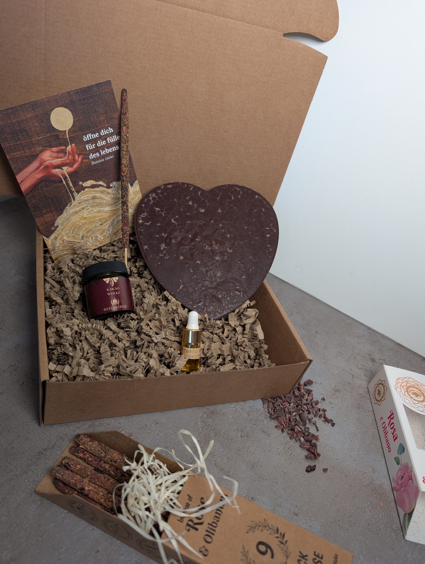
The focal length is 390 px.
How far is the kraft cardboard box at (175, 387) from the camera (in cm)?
38.5
